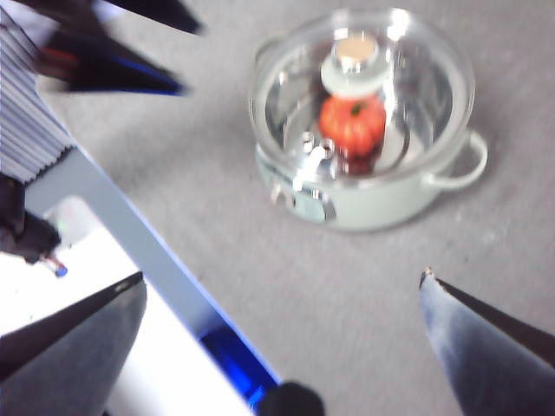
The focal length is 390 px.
### Can you tell me which is farther away, the spot at (310, 372) or the spot at (29, 351)?
It's the spot at (310, 372).

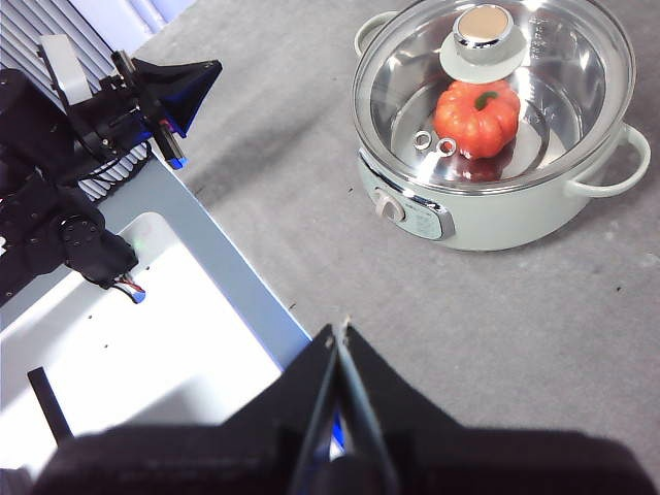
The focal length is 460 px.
### Can you tell me which is farther away, the spot at (411, 410) or the spot at (170, 368)?
It's the spot at (170, 368).

